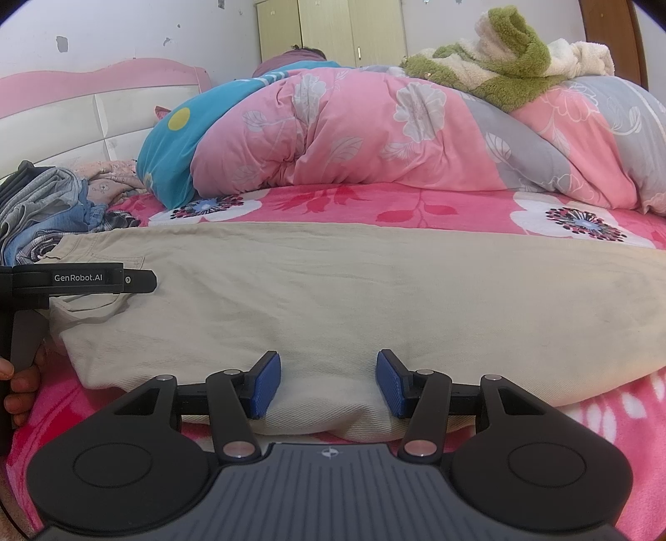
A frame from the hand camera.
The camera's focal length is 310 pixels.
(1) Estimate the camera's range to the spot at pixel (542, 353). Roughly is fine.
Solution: Roughly 0.13 m
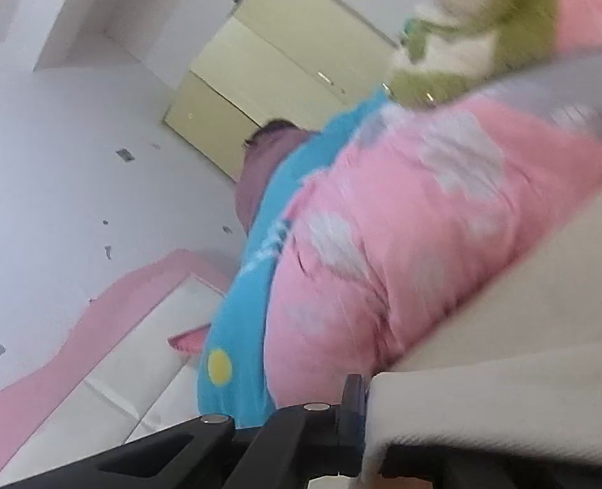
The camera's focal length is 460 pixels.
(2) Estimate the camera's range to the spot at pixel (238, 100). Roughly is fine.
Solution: Roughly 2.28 m
